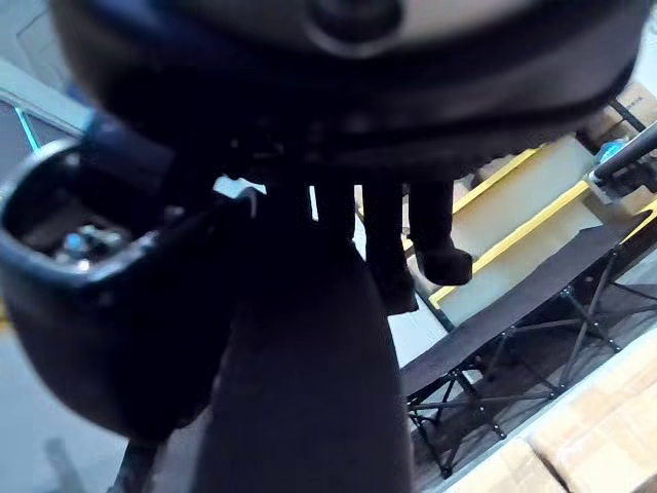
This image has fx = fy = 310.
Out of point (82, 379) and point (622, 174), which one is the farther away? point (622, 174)
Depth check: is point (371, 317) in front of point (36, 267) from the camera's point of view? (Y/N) N
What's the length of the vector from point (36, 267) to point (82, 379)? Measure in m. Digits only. 0.021
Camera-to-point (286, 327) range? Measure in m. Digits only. 0.062
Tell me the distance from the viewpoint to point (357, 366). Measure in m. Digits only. 0.060
